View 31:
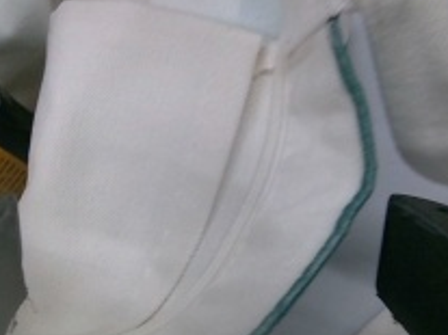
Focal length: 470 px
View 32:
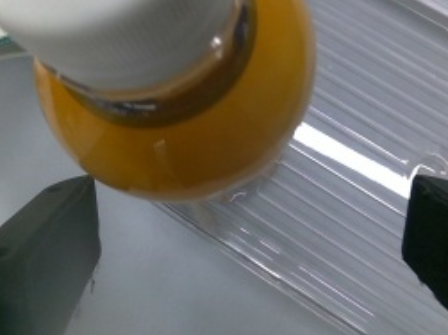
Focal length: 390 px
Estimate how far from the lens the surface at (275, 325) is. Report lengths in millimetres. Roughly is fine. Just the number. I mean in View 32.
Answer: 200
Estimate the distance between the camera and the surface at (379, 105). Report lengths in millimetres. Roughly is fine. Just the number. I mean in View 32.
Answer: 204
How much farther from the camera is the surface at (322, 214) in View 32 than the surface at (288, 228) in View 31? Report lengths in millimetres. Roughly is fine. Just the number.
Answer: 67
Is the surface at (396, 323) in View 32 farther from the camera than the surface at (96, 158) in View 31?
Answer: Yep.
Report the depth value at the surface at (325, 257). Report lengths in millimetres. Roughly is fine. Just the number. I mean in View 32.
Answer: 199
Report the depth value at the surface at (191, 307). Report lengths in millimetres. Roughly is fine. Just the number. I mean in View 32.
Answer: 205
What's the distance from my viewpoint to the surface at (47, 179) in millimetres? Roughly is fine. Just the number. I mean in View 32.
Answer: 218
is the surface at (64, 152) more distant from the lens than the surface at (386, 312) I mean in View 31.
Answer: Nope.
